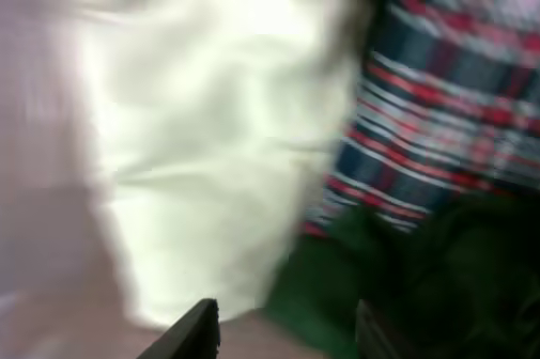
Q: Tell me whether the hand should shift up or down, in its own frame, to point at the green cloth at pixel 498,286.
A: Down
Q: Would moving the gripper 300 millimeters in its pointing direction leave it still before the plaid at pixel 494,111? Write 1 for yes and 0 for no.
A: 0
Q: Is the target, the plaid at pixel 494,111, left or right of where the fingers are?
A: Right
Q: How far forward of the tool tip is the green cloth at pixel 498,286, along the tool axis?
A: Around 66 millimeters
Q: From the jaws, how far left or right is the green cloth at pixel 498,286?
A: 106 millimeters to the right
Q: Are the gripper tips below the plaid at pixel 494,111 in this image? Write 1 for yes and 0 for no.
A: 1
